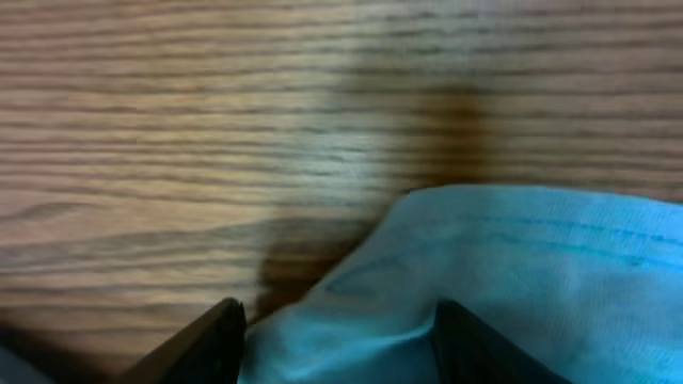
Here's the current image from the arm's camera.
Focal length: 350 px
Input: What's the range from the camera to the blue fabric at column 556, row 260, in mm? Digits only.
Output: 85
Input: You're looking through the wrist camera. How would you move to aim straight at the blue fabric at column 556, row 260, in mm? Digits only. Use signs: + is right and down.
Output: [54, -20]
